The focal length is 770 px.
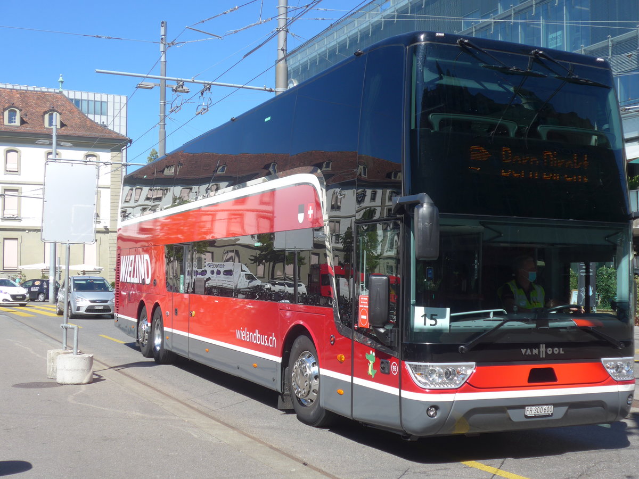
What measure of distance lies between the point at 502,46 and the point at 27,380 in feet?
29.0

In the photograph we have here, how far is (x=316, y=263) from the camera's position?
8344mm

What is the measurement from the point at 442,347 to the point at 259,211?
4187 millimetres

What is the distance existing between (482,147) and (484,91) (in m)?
0.54

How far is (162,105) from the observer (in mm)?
27203

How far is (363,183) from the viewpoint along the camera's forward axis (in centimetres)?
735

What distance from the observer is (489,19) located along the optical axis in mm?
30547

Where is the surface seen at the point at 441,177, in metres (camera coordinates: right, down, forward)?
(1.06, -0.54, 6.64)

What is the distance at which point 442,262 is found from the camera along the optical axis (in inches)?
259

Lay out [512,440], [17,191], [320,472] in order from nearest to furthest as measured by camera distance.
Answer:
[320,472] < [512,440] < [17,191]

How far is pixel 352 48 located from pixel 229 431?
32.1m

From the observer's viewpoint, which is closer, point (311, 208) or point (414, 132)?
point (414, 132)

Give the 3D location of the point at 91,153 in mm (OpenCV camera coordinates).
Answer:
(-19481, -7388, 65625)

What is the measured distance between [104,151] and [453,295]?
63.8 metres

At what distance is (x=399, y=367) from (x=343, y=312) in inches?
44.2

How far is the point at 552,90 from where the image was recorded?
7.27 meters

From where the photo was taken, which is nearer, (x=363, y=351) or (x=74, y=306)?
(x=363, y=351)

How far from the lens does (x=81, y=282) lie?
3059cm

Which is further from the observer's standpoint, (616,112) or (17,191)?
(17,191)

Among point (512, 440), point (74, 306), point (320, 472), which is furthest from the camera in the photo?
point (74, 306)

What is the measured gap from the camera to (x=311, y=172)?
8.56 metres

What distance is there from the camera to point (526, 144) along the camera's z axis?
6.99m

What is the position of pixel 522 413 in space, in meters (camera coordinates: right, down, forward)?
(1.77, 1.52, 6.72)
